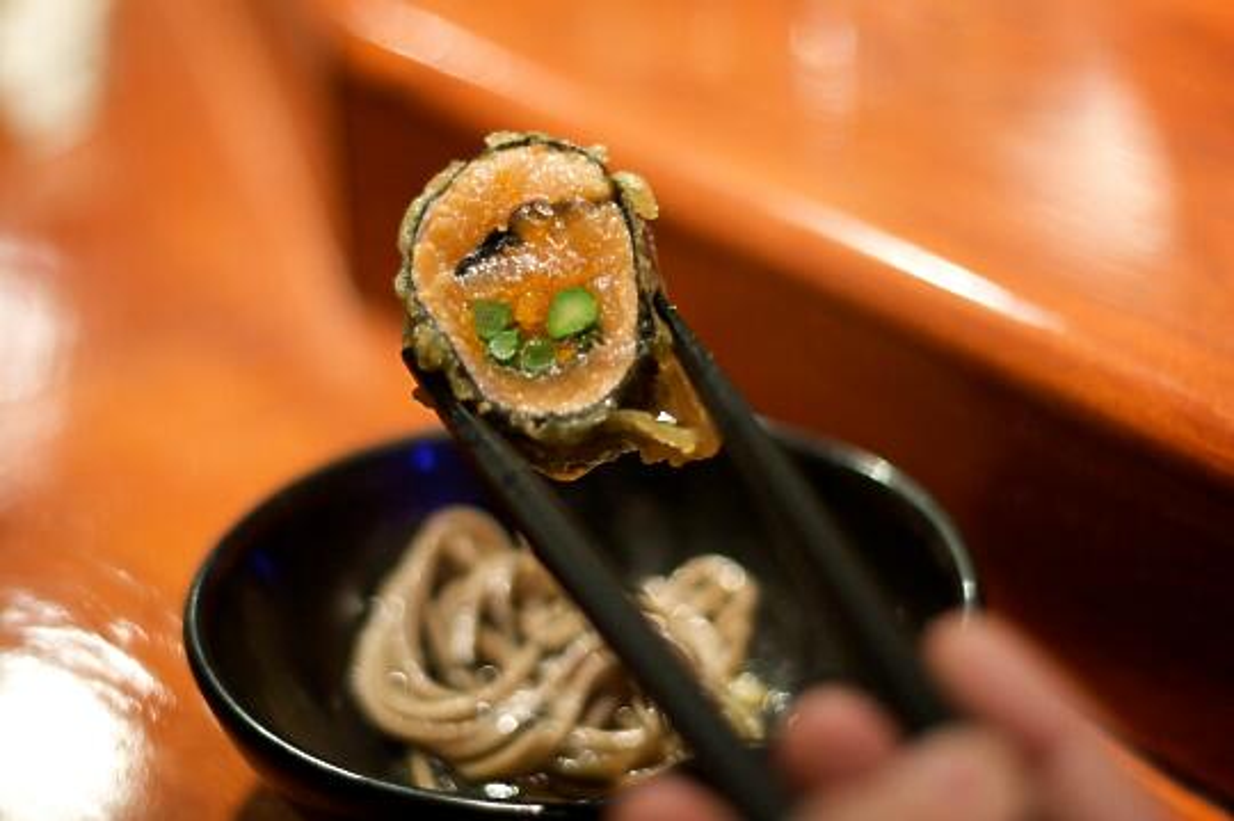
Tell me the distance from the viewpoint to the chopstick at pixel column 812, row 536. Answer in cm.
about 30.2 cm

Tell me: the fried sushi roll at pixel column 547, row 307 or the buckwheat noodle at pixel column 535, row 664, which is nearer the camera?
the fried sushi roll

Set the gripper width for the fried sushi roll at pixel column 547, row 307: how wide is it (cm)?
about 3.8 cm

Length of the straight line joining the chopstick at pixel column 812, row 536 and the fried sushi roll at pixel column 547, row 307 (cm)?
about 5.7 cm

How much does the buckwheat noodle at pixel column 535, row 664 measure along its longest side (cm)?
about 6.9 cm

